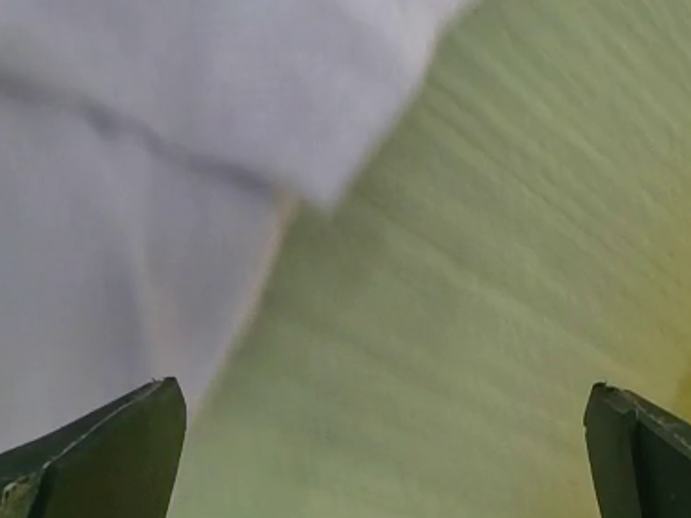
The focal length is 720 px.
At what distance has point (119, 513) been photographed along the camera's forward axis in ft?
0.381

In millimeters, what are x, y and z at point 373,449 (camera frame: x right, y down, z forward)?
(9, 58, 214)

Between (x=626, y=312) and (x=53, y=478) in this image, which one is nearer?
(x=53, y=478)

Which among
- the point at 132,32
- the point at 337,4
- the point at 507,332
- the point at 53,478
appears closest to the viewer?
the point at 53,478

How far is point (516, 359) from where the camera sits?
238 millimetres

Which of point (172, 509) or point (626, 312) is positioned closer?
point (172, 509)

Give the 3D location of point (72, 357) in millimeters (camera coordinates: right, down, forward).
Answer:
(-64, 23, 170)

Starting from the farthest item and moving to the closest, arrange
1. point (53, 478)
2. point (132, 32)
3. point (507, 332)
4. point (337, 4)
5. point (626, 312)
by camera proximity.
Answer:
point (626, 312) > point (507, 332) > point (337, 4) > point (132, 32) > point (53, 478)

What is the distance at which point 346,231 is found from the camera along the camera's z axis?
202 mm

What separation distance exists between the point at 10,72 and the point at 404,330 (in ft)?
0.396

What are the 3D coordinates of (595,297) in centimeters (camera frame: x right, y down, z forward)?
(9.0, 1.4, 25.2)

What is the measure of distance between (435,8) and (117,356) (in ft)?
0.418

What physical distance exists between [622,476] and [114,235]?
12.3 cm

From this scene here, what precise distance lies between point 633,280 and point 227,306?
156 millimetres

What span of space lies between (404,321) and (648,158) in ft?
0.378

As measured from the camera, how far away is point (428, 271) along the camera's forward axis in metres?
0.216

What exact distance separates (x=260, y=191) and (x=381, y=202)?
0.120ft

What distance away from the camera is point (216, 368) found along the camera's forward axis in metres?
0.188

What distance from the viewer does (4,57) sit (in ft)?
0.518

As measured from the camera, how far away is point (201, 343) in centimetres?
18.5

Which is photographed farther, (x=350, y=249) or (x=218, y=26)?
(x=350, y=249)

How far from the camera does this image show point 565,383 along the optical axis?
0.250m

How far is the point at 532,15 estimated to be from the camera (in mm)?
223
